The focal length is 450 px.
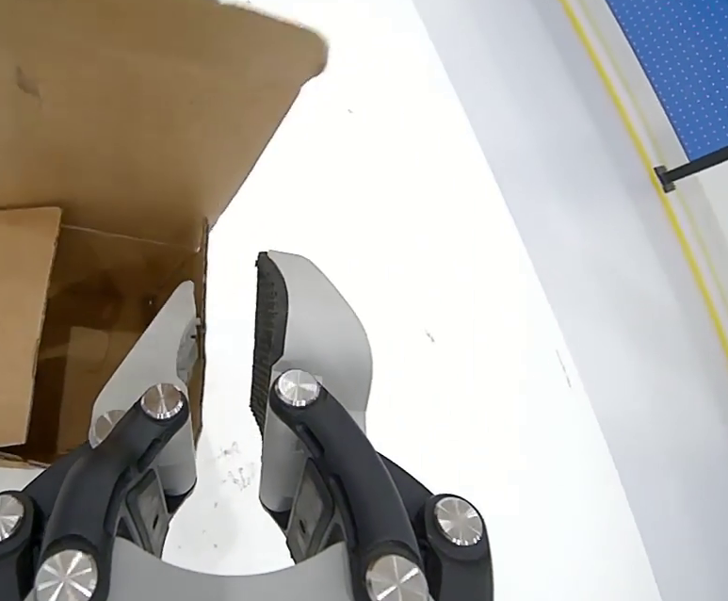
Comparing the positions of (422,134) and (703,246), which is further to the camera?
(703,246)

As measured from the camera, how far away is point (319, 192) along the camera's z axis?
30.8 centimetres

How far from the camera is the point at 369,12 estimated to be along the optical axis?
1.268 feet

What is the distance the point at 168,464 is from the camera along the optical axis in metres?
0.076

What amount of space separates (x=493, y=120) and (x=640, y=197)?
3.022 feet

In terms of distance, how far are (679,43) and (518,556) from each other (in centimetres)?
270.9

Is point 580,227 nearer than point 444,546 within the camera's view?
No

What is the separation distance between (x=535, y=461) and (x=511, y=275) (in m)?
0.143

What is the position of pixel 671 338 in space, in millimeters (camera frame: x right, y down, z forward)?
(1185, 155, 2058)

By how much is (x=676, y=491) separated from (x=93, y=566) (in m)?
2.195

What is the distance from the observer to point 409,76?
394 mm

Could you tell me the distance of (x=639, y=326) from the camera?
6.346 ft

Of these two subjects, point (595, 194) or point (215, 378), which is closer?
point (215, 378)

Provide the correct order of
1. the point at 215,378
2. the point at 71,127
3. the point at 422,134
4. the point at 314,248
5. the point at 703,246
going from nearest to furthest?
1. the point at 71,127
2. the point at 215,378
3. the point at 314,248
4. the point at 422,134
5. the point at 703,246

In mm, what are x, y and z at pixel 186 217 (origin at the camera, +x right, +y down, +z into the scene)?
(-56, -25, 131)

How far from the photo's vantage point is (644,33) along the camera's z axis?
2.349 meters

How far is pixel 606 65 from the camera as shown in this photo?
2.420 m

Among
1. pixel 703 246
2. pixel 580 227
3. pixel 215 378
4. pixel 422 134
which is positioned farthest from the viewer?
pixel 703 246

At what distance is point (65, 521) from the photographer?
0.190 ft

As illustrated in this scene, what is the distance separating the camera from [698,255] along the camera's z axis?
7.793ft

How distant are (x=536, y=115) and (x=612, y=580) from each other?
5.949 ft

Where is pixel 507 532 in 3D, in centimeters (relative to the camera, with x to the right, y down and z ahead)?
(9.2, 15.8, 33.7)

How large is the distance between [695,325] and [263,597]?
255.9 cm
